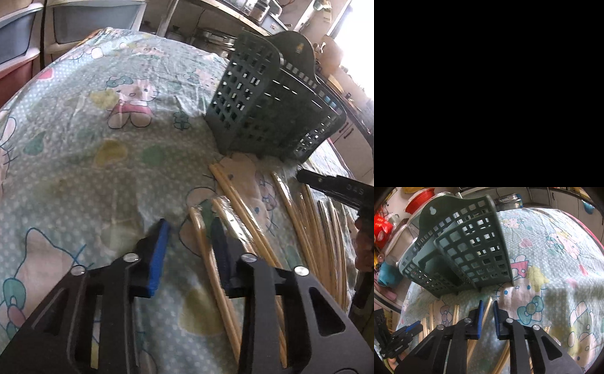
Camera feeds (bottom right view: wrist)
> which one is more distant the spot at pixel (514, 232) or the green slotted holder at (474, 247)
the spot at pixel (514, 232)
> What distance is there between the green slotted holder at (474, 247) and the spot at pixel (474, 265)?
0.03m
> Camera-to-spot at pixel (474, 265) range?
0.10m
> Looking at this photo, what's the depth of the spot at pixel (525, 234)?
0.18m
